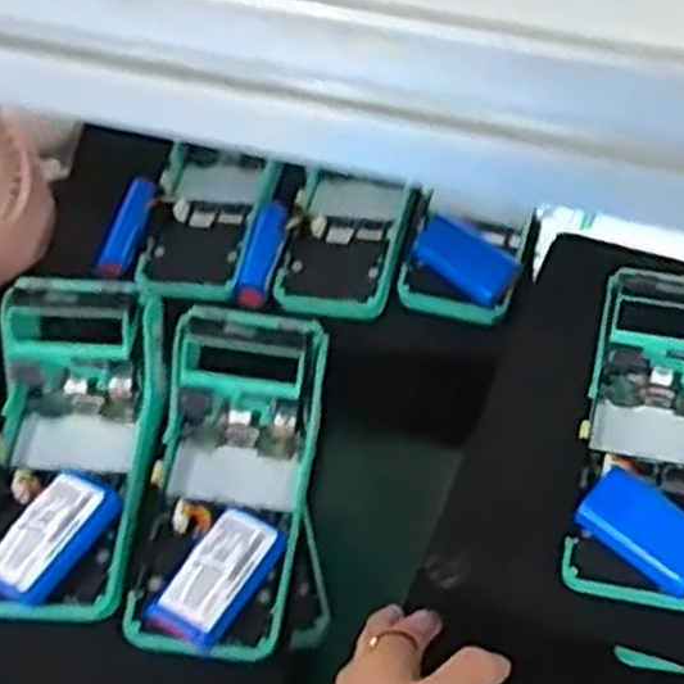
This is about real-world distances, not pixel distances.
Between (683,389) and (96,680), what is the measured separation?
1.446 feet

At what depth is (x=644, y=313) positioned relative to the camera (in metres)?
0.536

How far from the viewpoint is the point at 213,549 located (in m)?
0.490

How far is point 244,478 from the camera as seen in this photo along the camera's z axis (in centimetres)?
54.9

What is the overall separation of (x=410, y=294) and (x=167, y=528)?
23.9 centimetres

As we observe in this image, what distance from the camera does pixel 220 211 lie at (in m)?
0.754

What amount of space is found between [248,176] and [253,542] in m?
0.368

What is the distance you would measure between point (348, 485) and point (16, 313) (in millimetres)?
257

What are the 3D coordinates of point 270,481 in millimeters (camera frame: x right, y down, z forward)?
(-38, 76, 551)

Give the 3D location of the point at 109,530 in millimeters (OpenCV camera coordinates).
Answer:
(-115, 95, 513)

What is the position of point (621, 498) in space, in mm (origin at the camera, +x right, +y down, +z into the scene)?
(140, 78, 495)

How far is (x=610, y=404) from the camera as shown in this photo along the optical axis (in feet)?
1.804

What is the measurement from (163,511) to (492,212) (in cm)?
31.2

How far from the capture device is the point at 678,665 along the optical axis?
0.516 meters

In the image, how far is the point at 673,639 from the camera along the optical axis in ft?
1.696

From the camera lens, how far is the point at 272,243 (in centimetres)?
69.2

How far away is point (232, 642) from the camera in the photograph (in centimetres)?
47.7

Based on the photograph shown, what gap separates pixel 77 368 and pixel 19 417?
46 millimetres
